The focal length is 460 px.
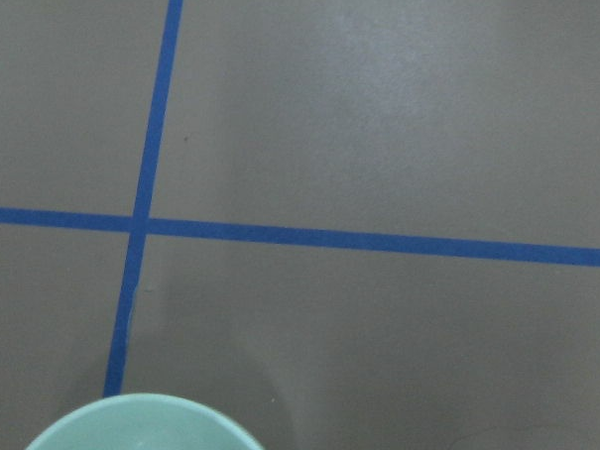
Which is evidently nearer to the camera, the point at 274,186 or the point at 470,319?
the point at 470,319

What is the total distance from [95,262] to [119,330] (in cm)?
4.3

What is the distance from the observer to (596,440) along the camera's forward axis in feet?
0.783

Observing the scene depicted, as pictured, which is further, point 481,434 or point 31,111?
point 31,111

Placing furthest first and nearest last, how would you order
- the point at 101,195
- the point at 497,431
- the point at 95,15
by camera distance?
the point at 95,15 → the point at 101,195 → the point at 497,431

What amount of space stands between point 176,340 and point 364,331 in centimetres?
10.7

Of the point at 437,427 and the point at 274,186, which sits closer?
the point at 437,427

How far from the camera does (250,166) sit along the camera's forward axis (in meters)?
0.278

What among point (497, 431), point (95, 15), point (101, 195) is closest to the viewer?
point (497, 431)

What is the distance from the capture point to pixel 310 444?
0.245 m

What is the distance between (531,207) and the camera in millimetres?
264

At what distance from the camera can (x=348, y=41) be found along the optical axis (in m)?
0.291

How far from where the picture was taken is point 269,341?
25.7 centimetres

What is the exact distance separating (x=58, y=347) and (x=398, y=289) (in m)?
0.198

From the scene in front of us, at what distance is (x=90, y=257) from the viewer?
272 millimetres

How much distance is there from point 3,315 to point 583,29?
39.2 centimetres

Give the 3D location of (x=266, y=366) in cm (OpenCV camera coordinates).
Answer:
(-1.9, 7.9, 25.4)

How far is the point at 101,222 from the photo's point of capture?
276 mm

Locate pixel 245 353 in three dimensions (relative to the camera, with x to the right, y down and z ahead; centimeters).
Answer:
(-3.1, 7.2, 25.6)

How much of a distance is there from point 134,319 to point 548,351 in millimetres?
231

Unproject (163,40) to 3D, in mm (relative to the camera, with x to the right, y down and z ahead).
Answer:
(-90, -121, 299)

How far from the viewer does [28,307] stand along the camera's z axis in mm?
267

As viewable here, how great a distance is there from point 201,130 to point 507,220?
190mm
